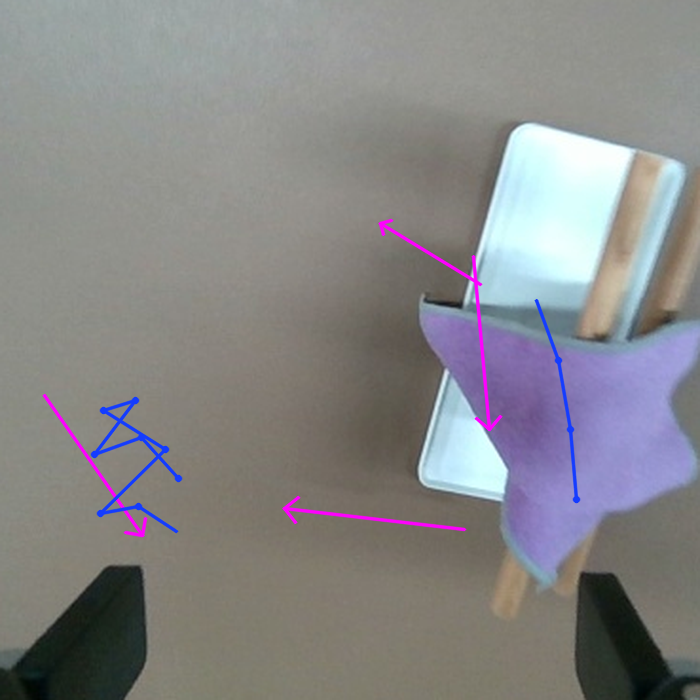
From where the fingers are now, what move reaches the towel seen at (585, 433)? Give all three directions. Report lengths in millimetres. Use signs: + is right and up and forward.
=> (91, 1, 179)
